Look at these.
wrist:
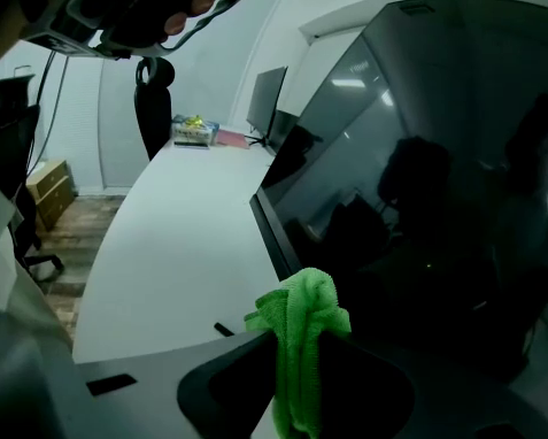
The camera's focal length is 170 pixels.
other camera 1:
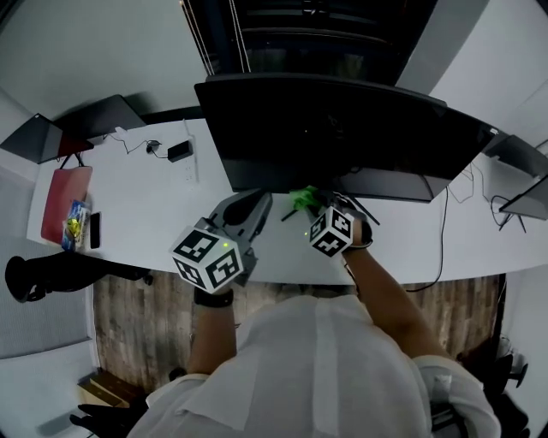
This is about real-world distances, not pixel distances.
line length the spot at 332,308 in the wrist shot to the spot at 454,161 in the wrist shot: 10.9 cm
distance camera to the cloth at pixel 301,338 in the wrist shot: 8.1 cm
